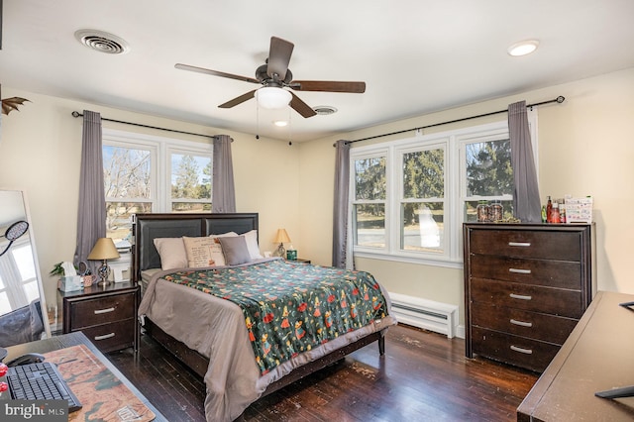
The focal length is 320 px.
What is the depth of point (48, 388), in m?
1.02
